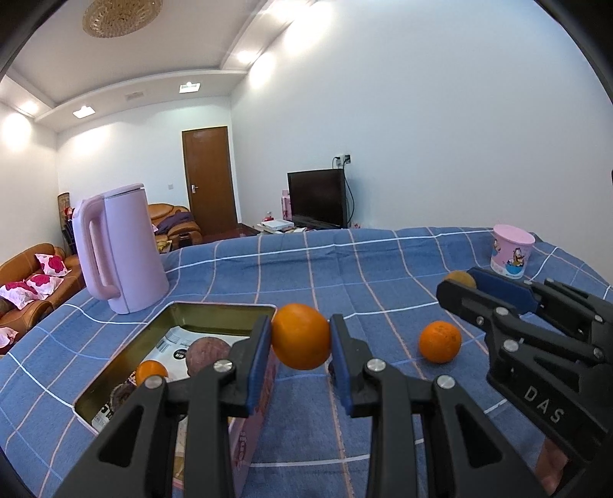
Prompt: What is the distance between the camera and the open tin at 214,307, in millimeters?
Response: 262 millimeters

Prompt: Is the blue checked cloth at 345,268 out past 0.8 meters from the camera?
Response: no

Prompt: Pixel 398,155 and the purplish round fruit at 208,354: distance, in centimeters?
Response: 147.3 centimeters

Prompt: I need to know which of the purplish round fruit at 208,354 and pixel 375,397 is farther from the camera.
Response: the purplish round fruit at 208,354

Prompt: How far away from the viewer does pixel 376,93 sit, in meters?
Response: 1.198 meters

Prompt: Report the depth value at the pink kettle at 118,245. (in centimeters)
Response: 29.8 centimeters

